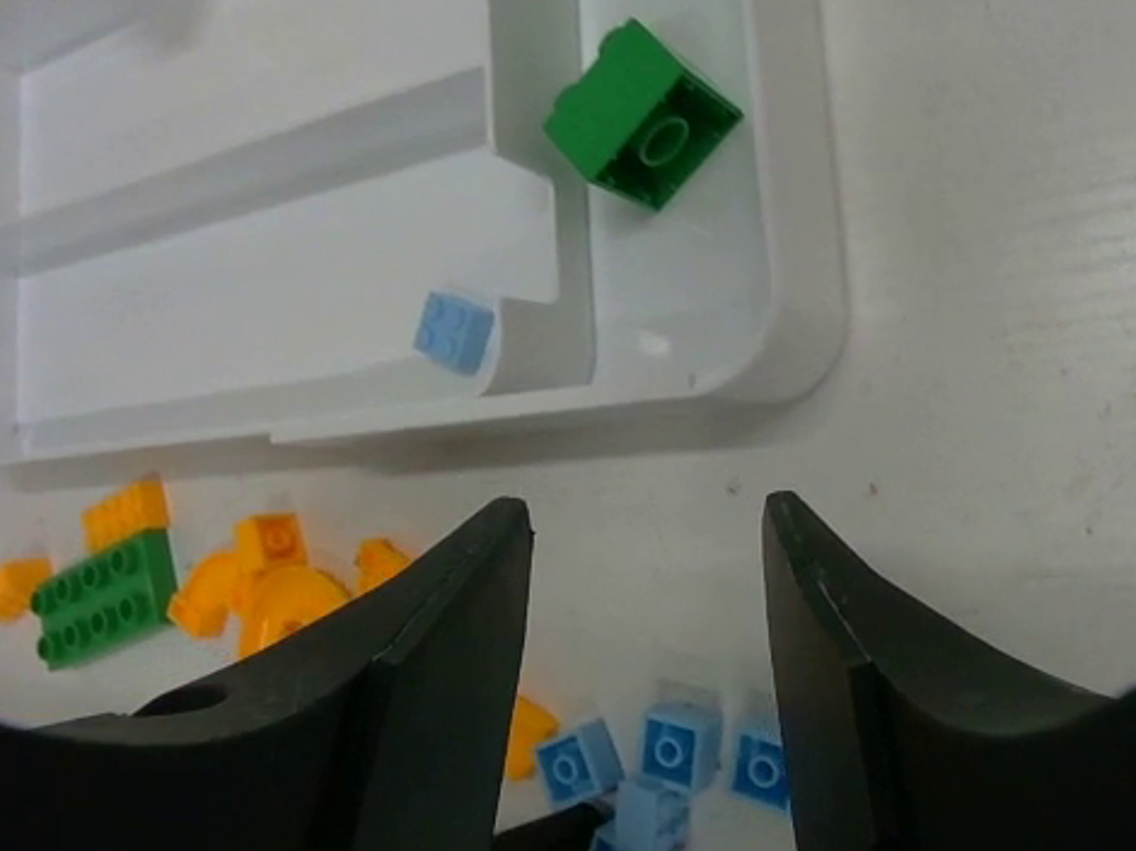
I'm trying to tell which is farther from the camera, the orange curved lego located at (296,595) or the blue lego located at (682,733).
=> orange curved lego
How far does the blue lego located at (682,733) sit from the blue brick located at (458,325), in cm?
=> 11.3
Checking: how far is the blue brick located at (458,325) from my camera right now, in cm?
=> 24.2
How wide is the blue lego located at (682,733) where the fingers would close on it, in cm?
=> 1.7
